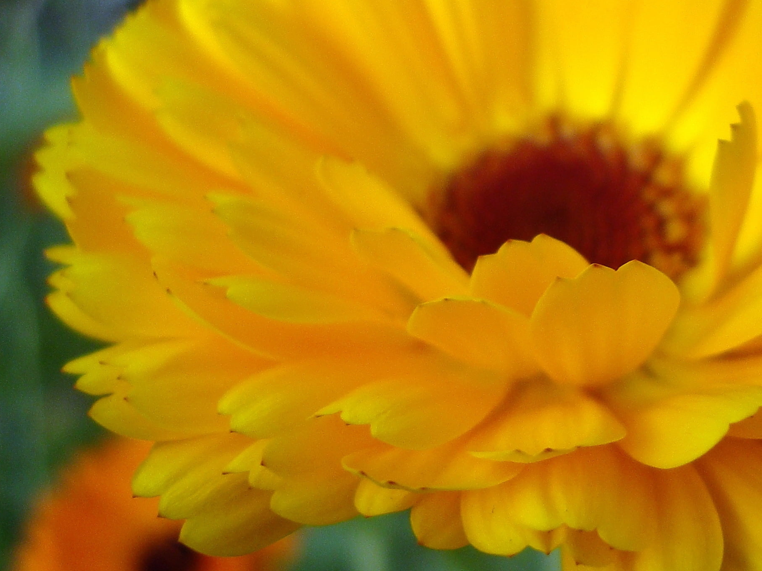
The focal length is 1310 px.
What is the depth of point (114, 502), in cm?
11.6
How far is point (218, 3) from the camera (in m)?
0.078
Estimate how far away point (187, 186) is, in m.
0.076
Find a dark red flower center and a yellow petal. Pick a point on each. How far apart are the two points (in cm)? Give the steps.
Dark red flower center: at (573, 201), depth ≈ 9.9 cm
Yellow petal: at (469, 2), depth ≈ 9.0 cm
Difference across the image ≈ 1.5 cm
Depth difference = 9.9 − 9.0 = 0.9 cm
Total distance = √(difference across the image² + depth difference²) = √(1.5² + 0.9²) = 1.7 cm
